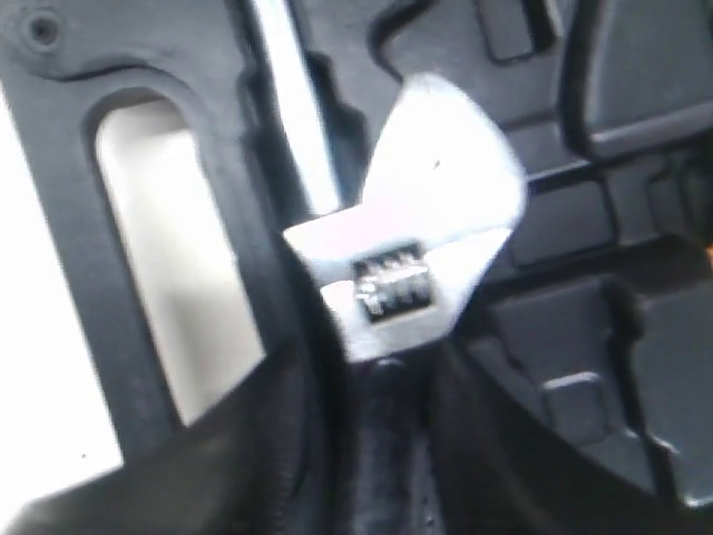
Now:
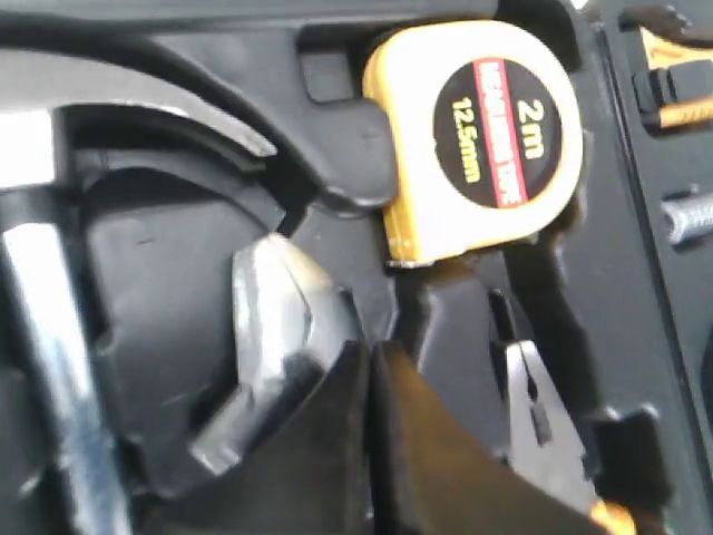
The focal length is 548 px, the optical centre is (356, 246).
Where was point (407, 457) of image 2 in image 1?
on the gripper
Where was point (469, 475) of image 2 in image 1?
on the gripper
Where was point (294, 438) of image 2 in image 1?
on the gripper
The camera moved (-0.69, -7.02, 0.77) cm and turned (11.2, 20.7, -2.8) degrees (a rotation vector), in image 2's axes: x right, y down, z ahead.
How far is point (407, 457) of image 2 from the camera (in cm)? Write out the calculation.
Match in image 1: it moves with the camera, so can't triangulate
Depth by eye ≈ 7.2 cm
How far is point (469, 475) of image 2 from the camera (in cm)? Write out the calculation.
Match in image 1: it moves with the camera, so can't triangulate
Depth by eye ≈ 6.8 cm
